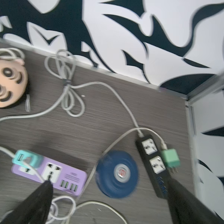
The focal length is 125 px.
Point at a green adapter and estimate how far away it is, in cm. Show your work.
Position in the image: (170, 156)
Edge pixels: (167, 149), (176, 171)
Span in the image = √((176 − 167)² + (171 − 149)²) = 24 px
Actual span ≈ 7.1 cm
Distance = focal length × actual span ÷ span in the image = 125 × 7.1 ÷ 24 = 37.0 cm
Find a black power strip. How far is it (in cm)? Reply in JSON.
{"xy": [152, 164], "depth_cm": 34.3}
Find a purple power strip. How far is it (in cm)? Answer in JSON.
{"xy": [66, 174], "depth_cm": 28.7}
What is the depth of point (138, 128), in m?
0.402
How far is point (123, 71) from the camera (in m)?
0.474
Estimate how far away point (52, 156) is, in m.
0.320
